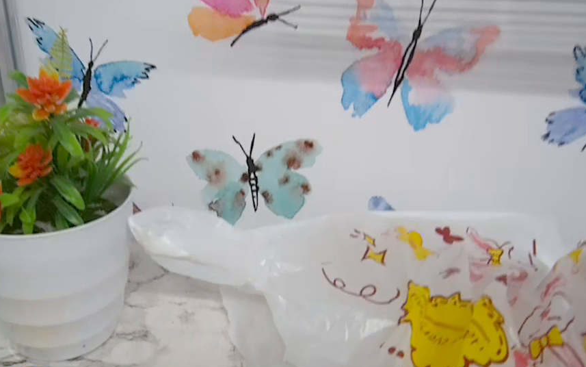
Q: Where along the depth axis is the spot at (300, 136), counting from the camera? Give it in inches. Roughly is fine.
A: around 21 inches
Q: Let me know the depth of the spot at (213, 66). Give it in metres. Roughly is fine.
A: around 0.49 metres
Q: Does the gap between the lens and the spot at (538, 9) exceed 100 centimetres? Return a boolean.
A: false
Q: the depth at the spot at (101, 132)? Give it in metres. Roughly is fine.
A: around 0.29 metres
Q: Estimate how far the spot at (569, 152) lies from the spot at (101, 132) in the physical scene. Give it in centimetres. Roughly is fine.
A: around 47 centimetres
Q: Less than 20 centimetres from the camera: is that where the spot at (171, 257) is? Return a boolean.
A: false
